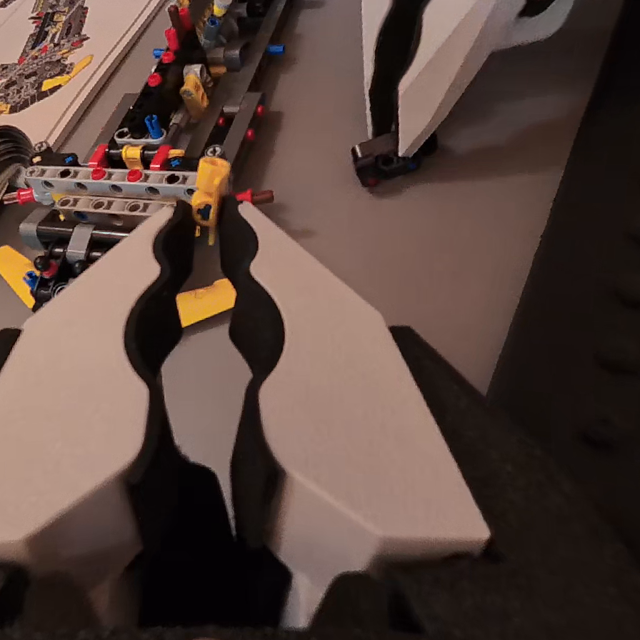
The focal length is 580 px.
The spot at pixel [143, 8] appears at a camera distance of 32.2 cm.
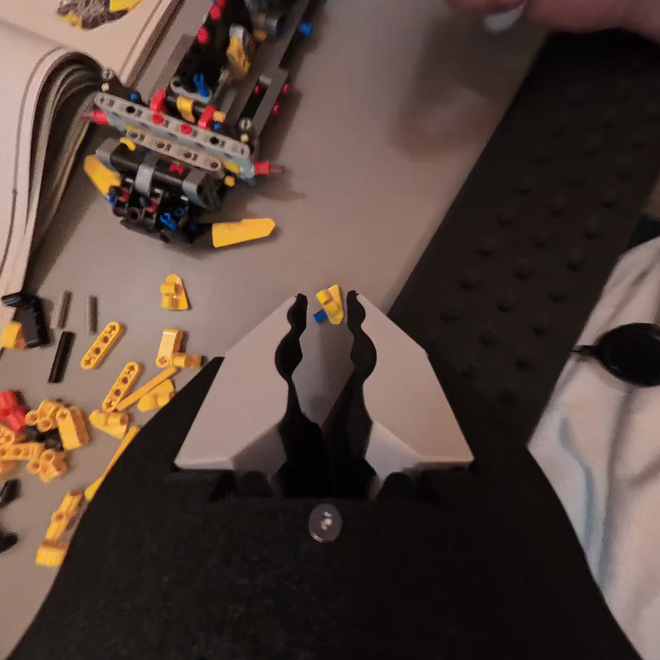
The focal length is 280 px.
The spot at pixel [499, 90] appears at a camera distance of 18.8 cm.
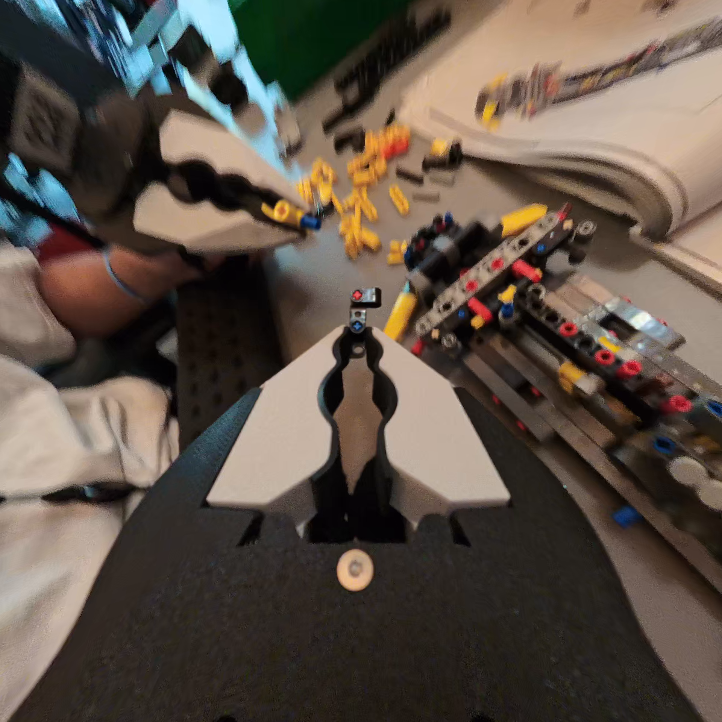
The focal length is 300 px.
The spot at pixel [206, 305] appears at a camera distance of 27.7 cm.
